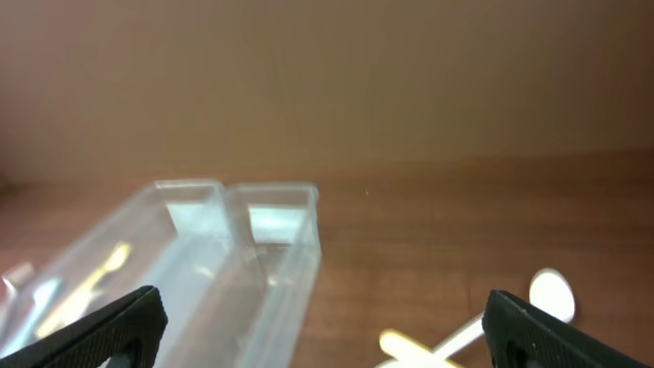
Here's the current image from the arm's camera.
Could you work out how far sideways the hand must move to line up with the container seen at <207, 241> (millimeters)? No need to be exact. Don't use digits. Left by one hundred seventy-seven millimetres
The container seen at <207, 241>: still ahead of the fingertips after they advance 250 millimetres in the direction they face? Yes
